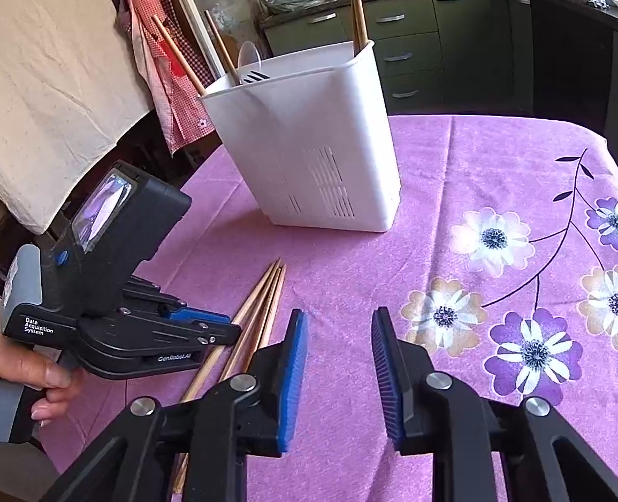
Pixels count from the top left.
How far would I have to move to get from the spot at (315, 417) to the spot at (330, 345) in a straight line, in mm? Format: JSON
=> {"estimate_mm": 56}
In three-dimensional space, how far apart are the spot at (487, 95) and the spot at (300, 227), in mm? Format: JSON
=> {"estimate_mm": 1734}
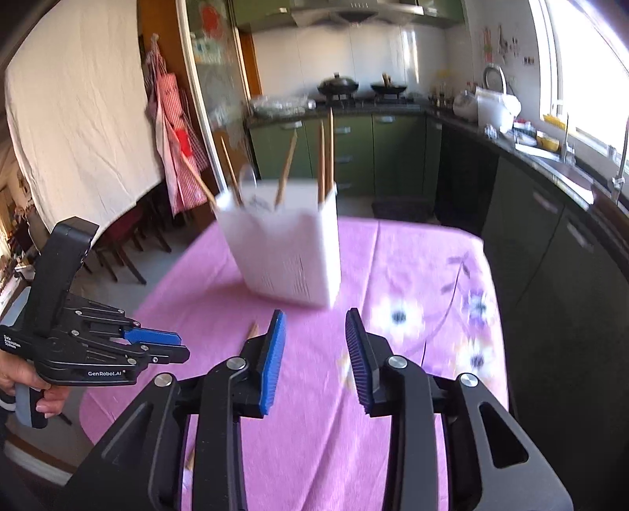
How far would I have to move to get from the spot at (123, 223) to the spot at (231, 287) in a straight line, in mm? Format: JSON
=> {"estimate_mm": 1574}
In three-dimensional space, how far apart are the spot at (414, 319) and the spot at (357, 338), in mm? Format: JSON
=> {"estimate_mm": 231}
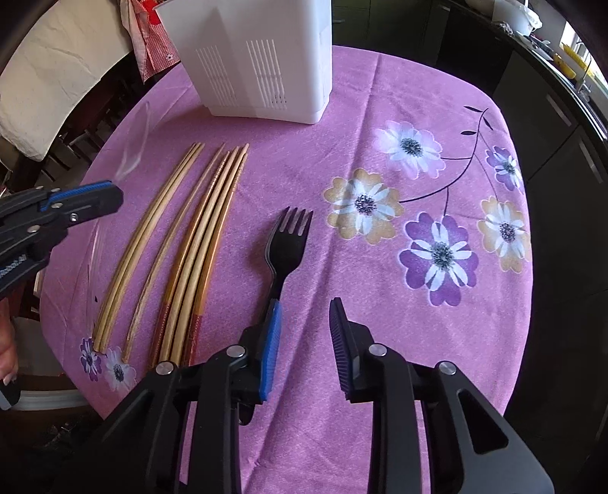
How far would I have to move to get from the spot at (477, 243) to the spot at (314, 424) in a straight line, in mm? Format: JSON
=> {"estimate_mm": 187}
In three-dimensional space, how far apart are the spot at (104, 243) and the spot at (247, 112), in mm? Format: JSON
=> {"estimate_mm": 210}
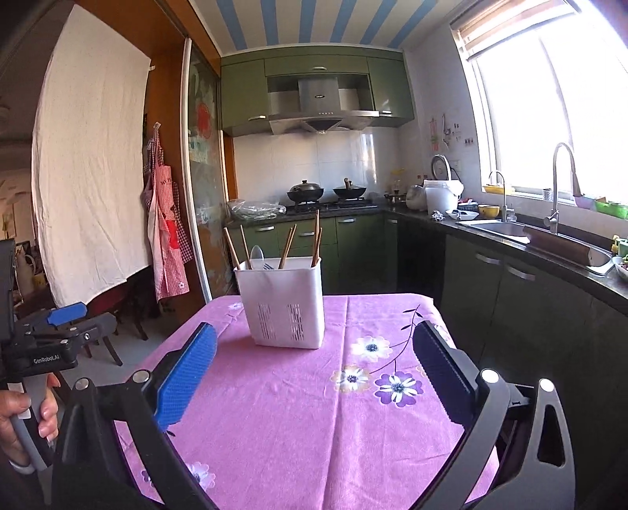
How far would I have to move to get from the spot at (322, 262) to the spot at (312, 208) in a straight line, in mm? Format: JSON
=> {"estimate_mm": 465}
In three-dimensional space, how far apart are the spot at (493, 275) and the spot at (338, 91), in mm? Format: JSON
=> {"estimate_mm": 1959}
